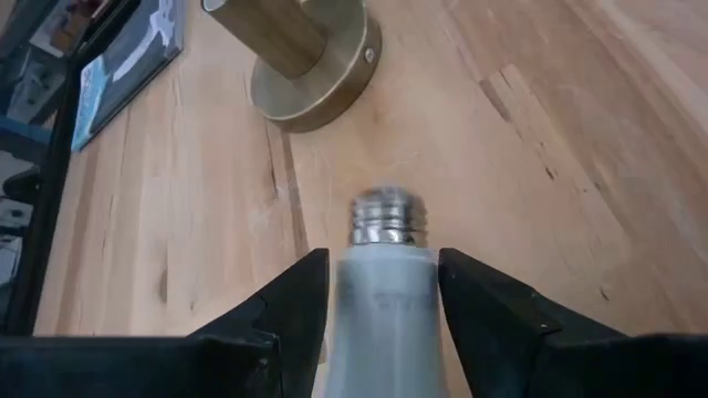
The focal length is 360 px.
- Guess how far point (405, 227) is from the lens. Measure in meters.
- 0.107 m.
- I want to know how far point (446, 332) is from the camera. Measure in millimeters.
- 143 mm.
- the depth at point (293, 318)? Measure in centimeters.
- 6.6 cm.
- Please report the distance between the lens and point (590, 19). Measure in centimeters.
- 15.5 cm.
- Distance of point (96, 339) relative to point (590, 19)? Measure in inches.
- 7.8 in.
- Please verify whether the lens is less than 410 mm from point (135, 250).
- Yep.
